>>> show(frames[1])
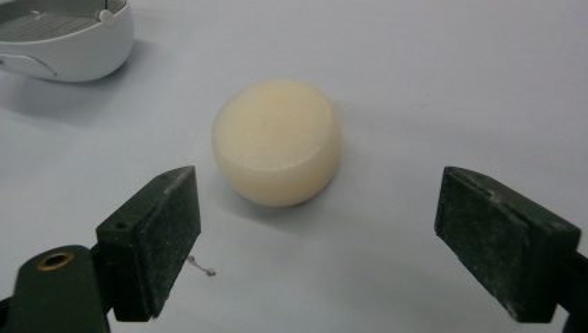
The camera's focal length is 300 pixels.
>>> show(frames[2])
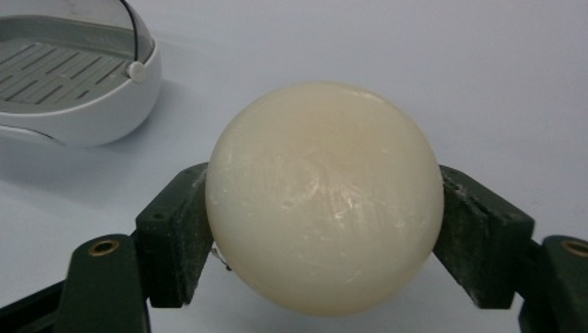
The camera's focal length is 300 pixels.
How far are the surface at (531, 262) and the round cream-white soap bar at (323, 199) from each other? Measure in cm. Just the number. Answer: 4.7
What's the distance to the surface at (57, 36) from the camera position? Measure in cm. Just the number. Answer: 18.1
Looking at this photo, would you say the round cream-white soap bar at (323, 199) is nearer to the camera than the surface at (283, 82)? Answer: Yes.
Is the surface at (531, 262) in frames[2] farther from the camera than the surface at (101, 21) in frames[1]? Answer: No.
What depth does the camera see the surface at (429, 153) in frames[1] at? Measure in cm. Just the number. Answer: 16.6
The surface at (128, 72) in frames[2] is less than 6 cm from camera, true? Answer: No.
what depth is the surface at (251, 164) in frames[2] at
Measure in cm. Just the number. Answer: 7.5
